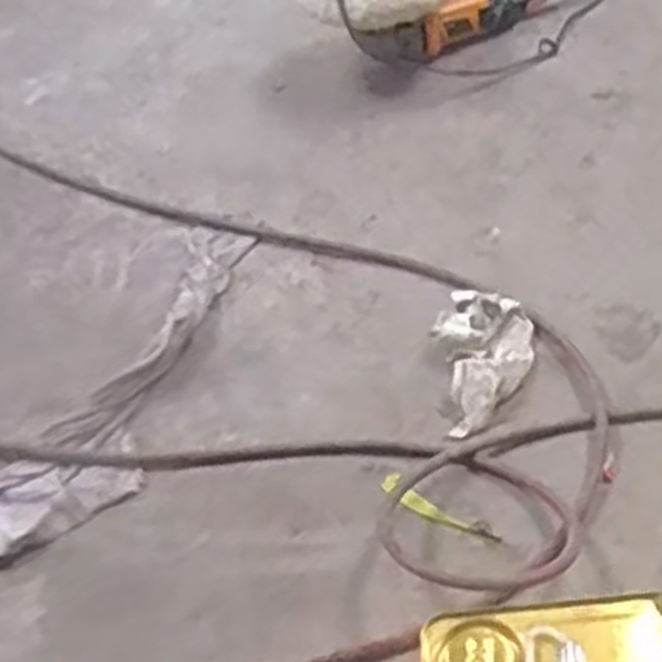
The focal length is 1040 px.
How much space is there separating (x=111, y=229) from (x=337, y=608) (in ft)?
2.383

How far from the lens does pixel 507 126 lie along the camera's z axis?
1.570 m

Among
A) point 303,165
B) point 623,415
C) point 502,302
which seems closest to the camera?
point 623,415

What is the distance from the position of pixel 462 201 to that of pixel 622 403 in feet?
1.510

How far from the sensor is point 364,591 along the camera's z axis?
0.984 meters

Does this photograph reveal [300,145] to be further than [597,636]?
Yes

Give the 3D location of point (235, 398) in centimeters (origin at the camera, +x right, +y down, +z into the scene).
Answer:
(-10.6, 7.8, 121.8)

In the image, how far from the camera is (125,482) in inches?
45.16

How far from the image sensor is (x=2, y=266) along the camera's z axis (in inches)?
59.44

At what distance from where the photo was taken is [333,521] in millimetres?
1049

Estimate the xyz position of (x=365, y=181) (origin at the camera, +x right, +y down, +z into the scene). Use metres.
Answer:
(0.053, -0.214, 1.511)

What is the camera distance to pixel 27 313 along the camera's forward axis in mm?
1402

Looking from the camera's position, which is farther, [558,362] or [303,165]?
[303,165]

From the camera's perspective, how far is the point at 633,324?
118.7 centimetres

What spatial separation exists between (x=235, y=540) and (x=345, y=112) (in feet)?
2.657

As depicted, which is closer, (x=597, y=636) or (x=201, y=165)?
(x=597, y=636)

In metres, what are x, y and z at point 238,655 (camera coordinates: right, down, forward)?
(-0.083, 0.299, 0.975)

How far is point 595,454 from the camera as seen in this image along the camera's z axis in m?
1.047

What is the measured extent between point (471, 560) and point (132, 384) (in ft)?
1.515

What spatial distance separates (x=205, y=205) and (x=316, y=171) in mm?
177

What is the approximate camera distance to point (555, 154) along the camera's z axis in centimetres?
150.4

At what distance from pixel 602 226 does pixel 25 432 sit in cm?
74.4

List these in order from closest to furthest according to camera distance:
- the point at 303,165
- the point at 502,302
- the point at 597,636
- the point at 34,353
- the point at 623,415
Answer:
the point at 597,636 < the point at 623,415 < the point at 502,302 < the point at 34,353 < the point at 303,165
